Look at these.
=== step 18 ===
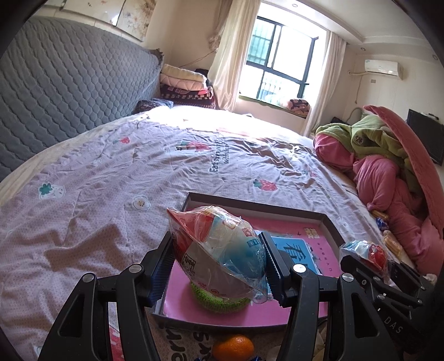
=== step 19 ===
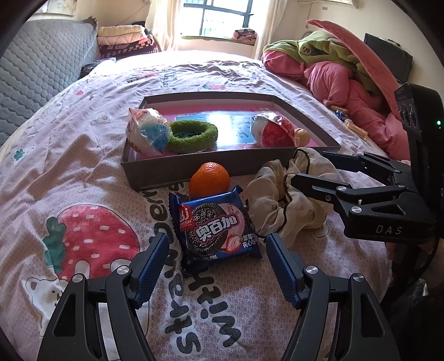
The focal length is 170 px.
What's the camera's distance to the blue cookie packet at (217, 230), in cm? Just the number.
12.8

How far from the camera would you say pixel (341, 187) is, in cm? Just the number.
10.0

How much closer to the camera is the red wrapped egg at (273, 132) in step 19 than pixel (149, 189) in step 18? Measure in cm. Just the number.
12.8

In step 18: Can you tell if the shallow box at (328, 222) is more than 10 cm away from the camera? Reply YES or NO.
YES

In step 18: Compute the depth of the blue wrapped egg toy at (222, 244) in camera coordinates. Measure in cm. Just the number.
8.3

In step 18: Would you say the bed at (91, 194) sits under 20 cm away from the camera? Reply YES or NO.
NO

